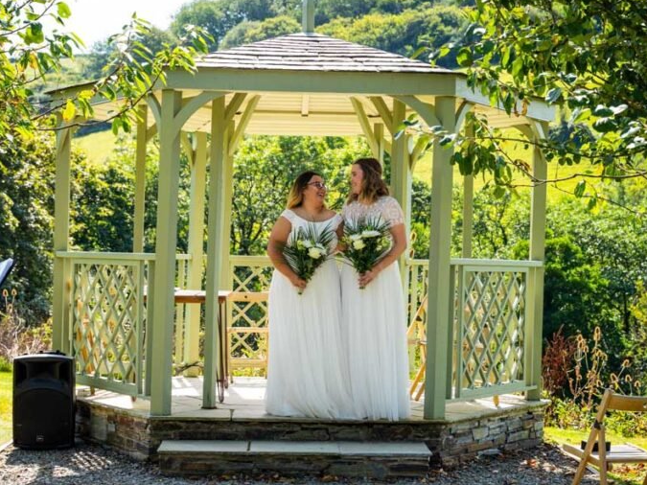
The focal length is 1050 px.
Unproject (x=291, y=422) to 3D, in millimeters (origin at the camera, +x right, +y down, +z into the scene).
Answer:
(-248, 1408, 8195)

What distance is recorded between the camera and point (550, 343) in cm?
1584

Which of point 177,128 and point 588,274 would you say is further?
point 588,274

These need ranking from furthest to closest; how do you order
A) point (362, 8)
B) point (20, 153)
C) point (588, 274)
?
point (362, 8), point (20, 153), point (588, 274)

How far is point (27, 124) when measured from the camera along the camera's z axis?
21.2 ft

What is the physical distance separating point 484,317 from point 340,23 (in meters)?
48.6

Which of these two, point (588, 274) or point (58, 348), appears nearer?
point (58, 348)

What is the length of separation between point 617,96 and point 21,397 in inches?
207

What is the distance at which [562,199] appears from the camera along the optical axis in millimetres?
30141

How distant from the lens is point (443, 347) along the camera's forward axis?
27.9 ft

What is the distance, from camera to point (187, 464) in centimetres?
782

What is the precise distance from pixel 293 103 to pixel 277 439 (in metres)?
3.83

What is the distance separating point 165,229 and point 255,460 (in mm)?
1911

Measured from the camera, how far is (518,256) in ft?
66.0

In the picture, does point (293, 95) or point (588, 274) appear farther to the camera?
point (588, 274)

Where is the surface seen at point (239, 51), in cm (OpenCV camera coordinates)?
(-72, -162, 885)

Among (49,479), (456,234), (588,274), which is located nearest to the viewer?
(49,479)

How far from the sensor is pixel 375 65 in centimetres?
853

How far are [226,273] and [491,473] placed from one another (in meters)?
4.22

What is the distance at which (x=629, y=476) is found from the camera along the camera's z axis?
8.33 meters

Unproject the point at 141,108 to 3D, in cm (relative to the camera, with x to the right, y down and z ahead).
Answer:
(-165, -121, 946)

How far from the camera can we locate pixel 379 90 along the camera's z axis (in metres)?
8.33

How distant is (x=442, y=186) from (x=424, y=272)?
313cm
